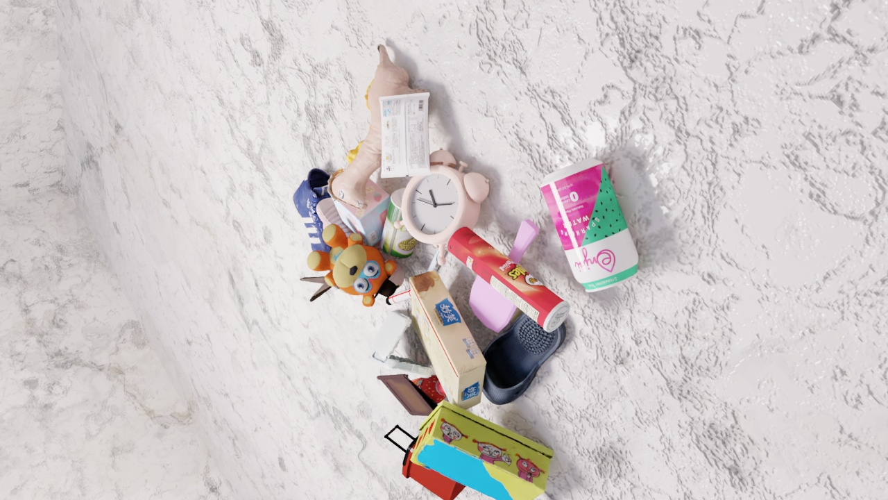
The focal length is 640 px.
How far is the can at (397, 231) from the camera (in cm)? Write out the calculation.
Edge pixels: (403, 188), (397, 258)
Physical span across the view: about 13.0 cm
Span in pixels = sqrt((403 - 397)^2 + (258 - 188)^2) = 70 px
Depth = focal length * physical span / span in pixels = 640 * 13.0 / 70 = 118.9 cm
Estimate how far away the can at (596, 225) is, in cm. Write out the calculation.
Edge pixels: (566, 166), (612, 286)
Physical span across the view: about 17.2 cm
Span in pixels = sqrt((612 - 566)^2 + (286 - 166)^2) = 129 px
Depth = focal length * physical span / span in pixels = 640 * 17.2 / 129 = 85.3 cm
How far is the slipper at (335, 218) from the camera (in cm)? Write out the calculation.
Edge pixels: (373, 195), (396, 285)
Physical span across the view: about 18.8 cm
Span in pixels = sqrt((396 - 373)^2 + (285 - 195)^2) = 93 px
Depth = focal length * physical span / span in pixels = 640 * 18.8 / 93 = 129.4 cm
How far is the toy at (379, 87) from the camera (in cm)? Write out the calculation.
Edge pixels: (400, 66), (352, 206)
Physical span across the view: about 26.2 cm
Span in pixels = sqrt((400 - 352)^2 + (206 - 66)^2) = 148 px
Depth = focal length * physical span / span in pixels = 640 * 26.2 / 148 = 113.3 cm
